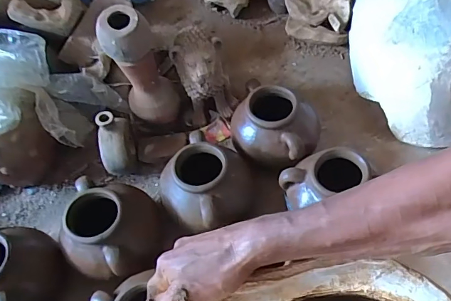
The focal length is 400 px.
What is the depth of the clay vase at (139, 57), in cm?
121.6
